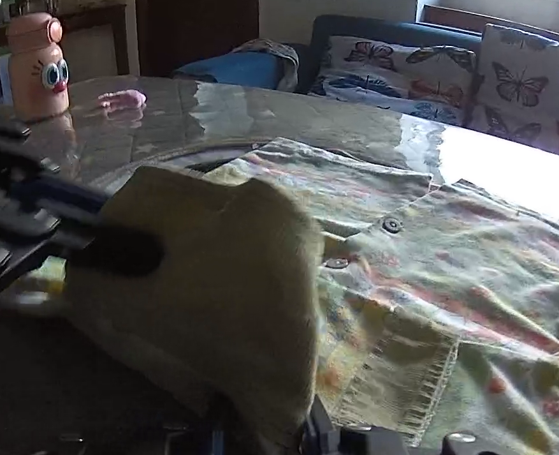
Along the viewing direction, how far away is pixel (76, 298)?
Answer: 17.8 cm.
does the camera sit more than 40 cm from the pink bottle at pixel (36, 66)
Reply YES or NO.
Answer: YES.
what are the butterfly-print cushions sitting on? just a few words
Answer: on the blue sofa
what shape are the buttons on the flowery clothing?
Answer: the buttons are round.
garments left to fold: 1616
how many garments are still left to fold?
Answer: there are 1616 garments left to fold.
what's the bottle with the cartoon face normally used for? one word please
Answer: drinking
